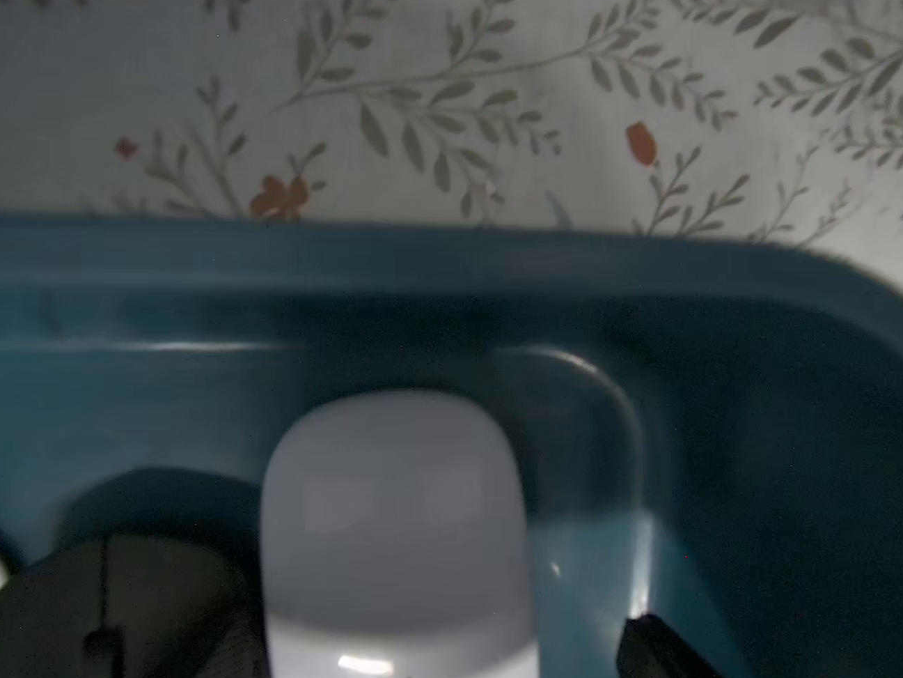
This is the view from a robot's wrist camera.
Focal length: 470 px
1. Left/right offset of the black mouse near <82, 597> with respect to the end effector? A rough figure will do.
The lateral shift required before the jaws line up with the black mouse near <82, 597> is 7 cm left.
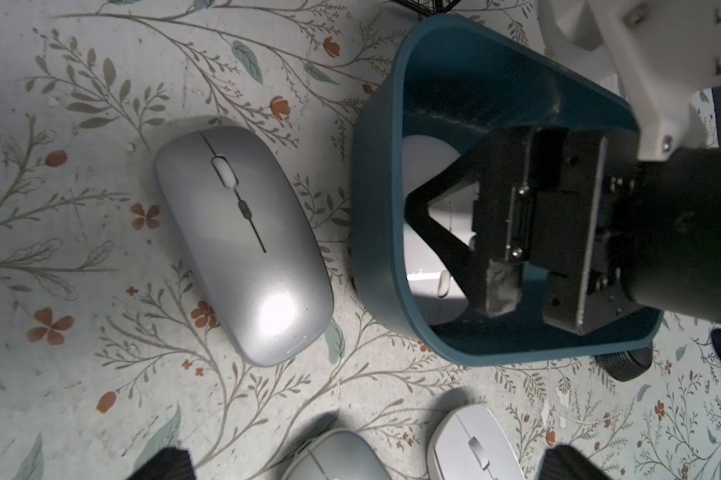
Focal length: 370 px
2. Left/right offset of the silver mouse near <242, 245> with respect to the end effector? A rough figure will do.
The lateral shift required before the jaws line up with the silver mouse near <242, 245> is 5 cm left.
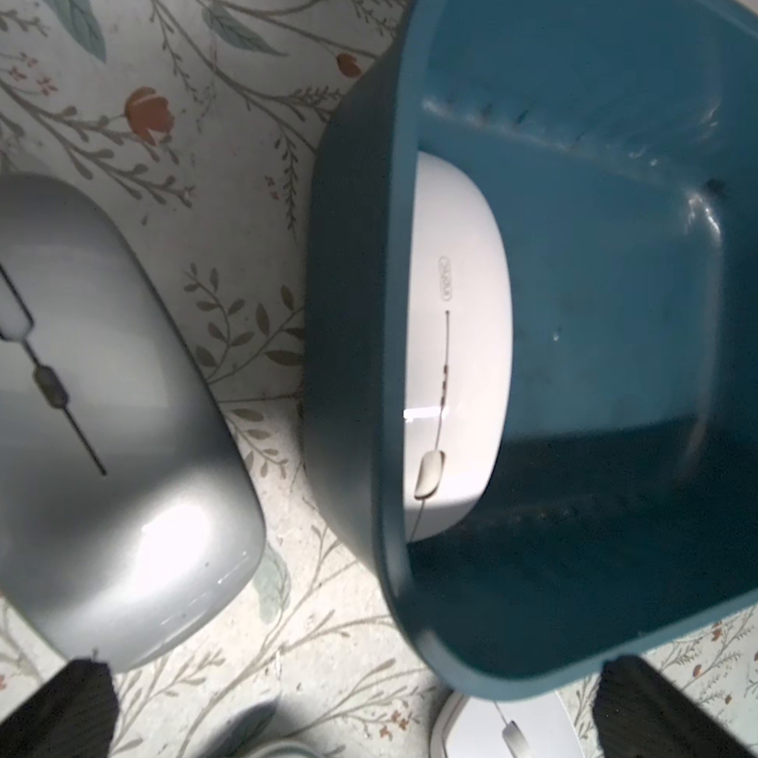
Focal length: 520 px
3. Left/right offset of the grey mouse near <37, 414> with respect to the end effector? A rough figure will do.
The lateral shift required before the jaws line up with the grey mouse near <37, 414> is 6 cm left.
